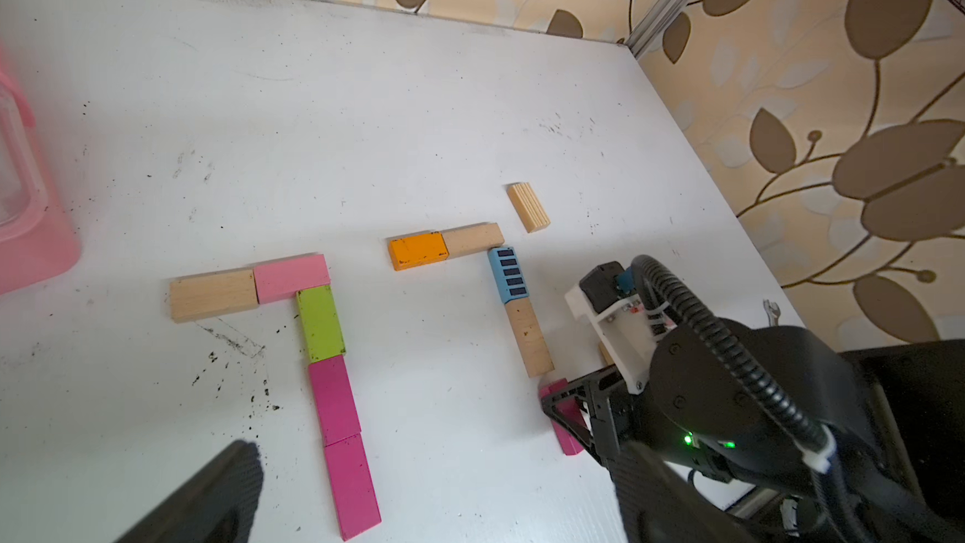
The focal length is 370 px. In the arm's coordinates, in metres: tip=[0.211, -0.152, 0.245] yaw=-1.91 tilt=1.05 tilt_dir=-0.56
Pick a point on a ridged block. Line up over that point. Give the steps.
Ridged block: at (528, 206)
Going straight down, the gripper lands at: (335, 479)
Gap right in the image: about 0.193 m
Gap up in the image: about 0.274 m
Image right, in the arm's axes = (cos(yaw), sin(yaw)) = (cos(-1.91), sin(-1.91)) = (-0.333, -0.943)
Image up, in the arm's axes = (-sin(yaw), cos(yaw)) = (0.943, -0.333)
Move = gap right * image right + gap up * image up = 0.193 * (-0.333, -0.943) + 0.274 * (0.943, -0.333) = (0.194, -0.273) m
Goal = tip + move = (0.211, -0.152) + (0.194, -0.273) = (0.405, -0.425) m
Distance to move = sqrt(0.194^2 + (-0.273)^2) = 0.335 m
Lined up before the move (within 0.02 m)? 0.335 >= 0.02, so no
